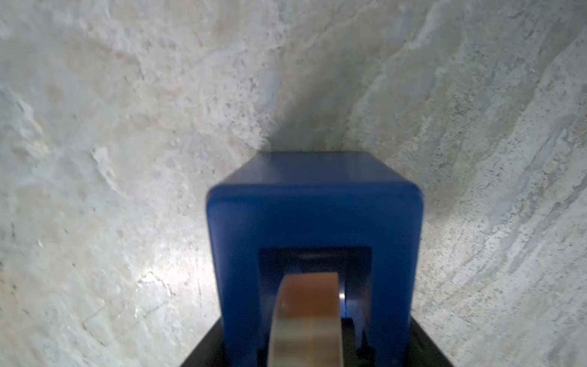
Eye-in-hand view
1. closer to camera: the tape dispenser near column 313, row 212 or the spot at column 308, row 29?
the tape dispenser near column 313, row 212
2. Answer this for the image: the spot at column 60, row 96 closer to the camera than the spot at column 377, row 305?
no
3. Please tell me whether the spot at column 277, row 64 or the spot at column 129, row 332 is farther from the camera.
the spot at column 129, row 332
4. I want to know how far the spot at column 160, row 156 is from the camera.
13.1cm
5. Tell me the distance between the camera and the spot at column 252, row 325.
7.4cm
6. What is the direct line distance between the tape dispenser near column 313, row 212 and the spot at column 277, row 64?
8.2cm
